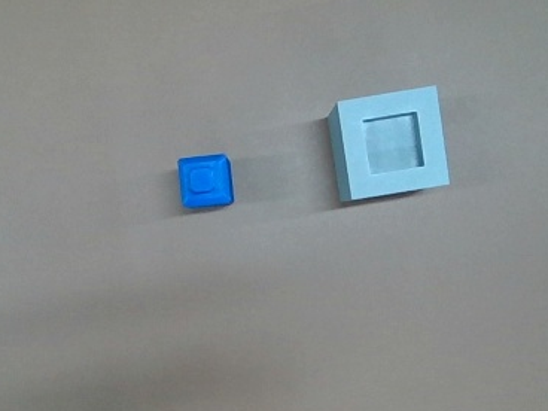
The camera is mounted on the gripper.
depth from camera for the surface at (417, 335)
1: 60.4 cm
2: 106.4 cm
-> 1
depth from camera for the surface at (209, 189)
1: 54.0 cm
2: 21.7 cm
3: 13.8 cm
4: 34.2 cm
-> 1
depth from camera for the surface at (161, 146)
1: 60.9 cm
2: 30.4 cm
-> 1
